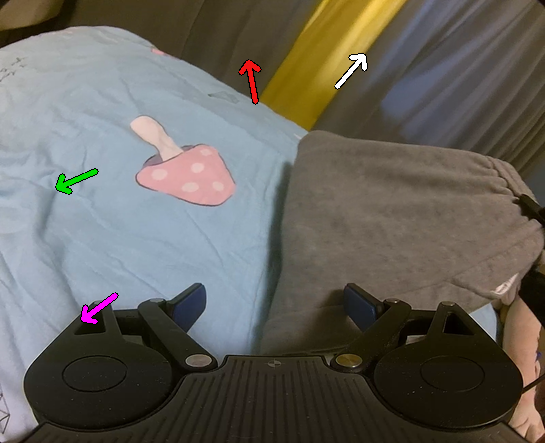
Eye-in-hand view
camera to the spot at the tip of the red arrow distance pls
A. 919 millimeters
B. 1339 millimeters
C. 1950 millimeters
A. 919 millimeters
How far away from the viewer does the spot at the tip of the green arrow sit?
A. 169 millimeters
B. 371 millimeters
A. 169 millimeters
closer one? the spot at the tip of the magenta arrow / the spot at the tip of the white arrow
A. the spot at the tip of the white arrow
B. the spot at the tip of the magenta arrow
B. the spot at the tip of the magenta arrow
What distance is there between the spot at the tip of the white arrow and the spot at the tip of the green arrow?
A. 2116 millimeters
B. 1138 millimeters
B. 1138 millimeters
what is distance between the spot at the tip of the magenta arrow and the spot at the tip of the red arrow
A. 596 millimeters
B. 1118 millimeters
B. 1118 millimeters
